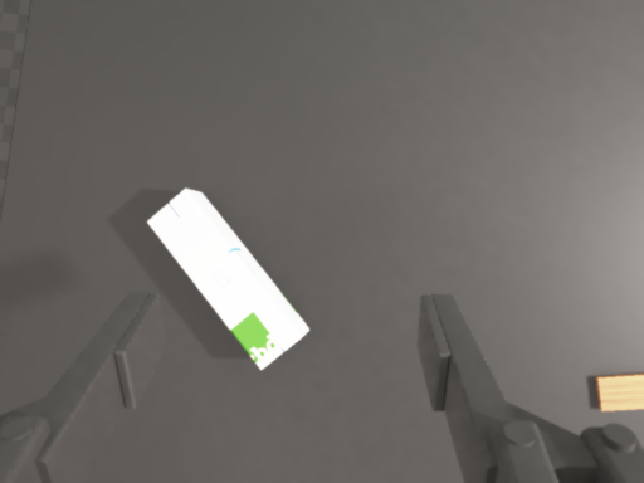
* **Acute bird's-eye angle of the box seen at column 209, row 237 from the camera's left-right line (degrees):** 51 degrees
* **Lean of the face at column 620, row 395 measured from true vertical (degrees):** 90 degrees
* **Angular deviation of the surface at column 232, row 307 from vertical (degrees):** 90 degrees
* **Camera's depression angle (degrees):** 82 degrees
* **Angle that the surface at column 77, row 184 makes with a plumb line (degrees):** 90 degrees
